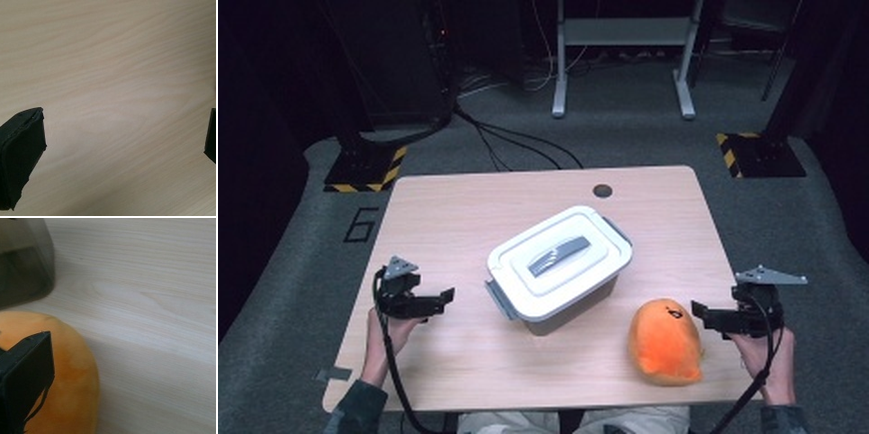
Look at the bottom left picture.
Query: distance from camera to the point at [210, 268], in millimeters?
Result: It's about 246 millimeters away.
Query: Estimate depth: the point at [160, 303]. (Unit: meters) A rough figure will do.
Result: I'd say 0.23 meters.
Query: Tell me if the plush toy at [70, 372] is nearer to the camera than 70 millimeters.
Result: no
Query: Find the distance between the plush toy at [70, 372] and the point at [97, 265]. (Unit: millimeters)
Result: Just about 195 millimeters.
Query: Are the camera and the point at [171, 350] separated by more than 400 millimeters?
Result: no
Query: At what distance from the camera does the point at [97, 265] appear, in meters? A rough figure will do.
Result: Maybe 0.28 meters.
